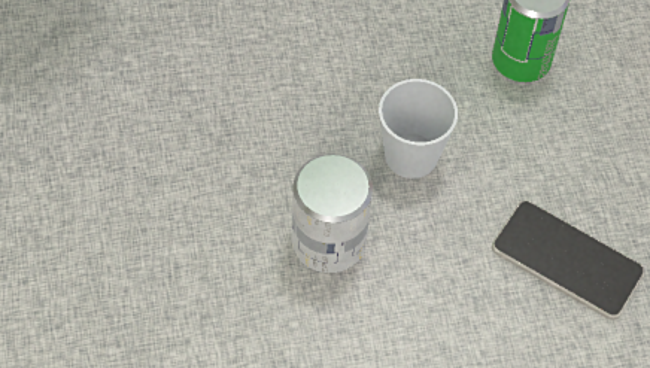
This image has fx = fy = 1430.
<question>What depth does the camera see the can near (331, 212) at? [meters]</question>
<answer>1.31</answer>
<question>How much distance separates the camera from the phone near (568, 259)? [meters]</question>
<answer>1.41</answer>
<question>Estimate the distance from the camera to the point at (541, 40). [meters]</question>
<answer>1.45</answer>
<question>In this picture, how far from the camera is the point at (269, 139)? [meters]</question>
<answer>1.48</answer>
